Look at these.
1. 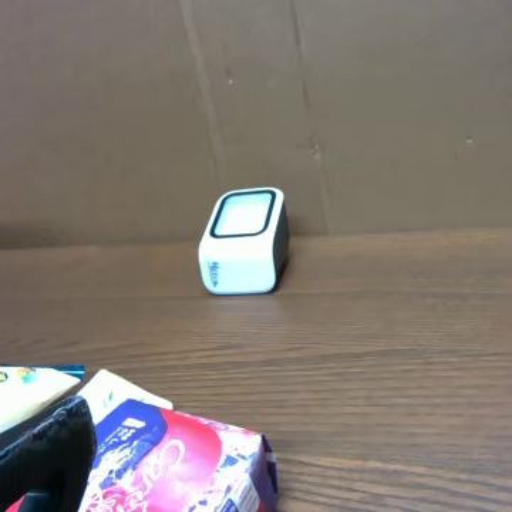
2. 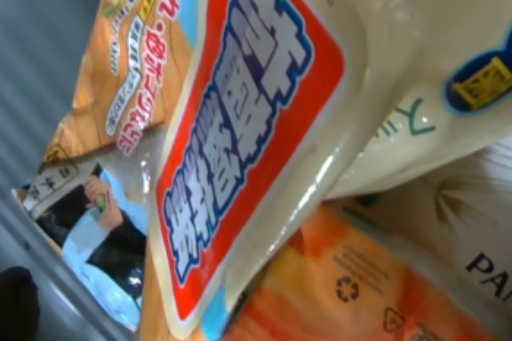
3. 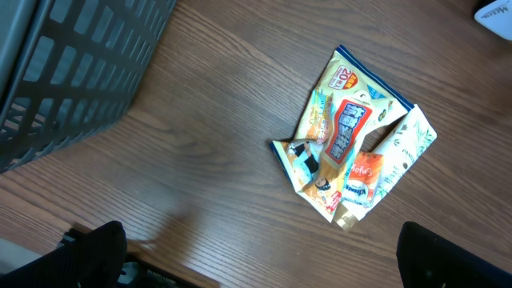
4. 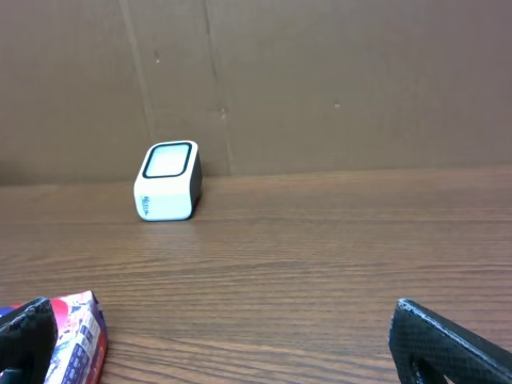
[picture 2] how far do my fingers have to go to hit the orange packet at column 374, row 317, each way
Right: 2.1cm, then down: 0.2cm, then back: 0.3cm

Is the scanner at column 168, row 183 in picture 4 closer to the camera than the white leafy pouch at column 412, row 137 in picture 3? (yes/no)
No

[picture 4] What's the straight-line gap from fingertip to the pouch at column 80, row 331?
Approx. 22.0cm

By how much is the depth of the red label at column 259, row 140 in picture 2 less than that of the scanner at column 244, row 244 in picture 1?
42.9cm

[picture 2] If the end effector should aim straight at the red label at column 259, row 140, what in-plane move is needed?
Left: 0.2cm, then up: 3.1cm

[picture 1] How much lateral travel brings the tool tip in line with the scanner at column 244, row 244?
Left: 8.2cm

